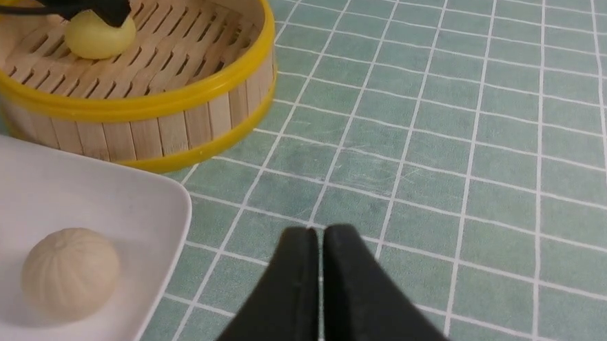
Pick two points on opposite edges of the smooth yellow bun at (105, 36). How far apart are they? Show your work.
Physical size ≈ 5.5 cm
Edges: (65, 32), (133, 39)
Size in pixels = √((133 - 65)² + (39 - 32)²) = 68 px
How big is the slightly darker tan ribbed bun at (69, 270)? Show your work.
Physical size ≈ 5.2 cm
Edges: (41, 240), (102, 307)
Size in pixels = √((102 - 41)² + (307 - 240)²) = 91 px
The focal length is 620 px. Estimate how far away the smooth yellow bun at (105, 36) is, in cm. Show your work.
Distance from the camera = focal length · physical size / size in pixels = 620 · 5.5 / 68 = 50.1 cm
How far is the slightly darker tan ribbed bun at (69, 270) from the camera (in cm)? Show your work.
Distance from the camera = focal length · physical size / size in pixels = 620 · 5.2 / 91 = 35.4 cm
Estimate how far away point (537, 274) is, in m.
0.392
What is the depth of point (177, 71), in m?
0.515
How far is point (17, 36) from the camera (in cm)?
52.3
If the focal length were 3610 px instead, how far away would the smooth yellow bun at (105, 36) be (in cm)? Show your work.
Distance from the camera = focal length · physical size / size in pixels = 3610 · 5.5 / 68 = 292.0 cm
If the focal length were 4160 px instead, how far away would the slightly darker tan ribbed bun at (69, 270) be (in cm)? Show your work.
Distance from the camera = focal length · physical size / size in pixels = 4160 · 5.2 / 91 = 237.7 cm
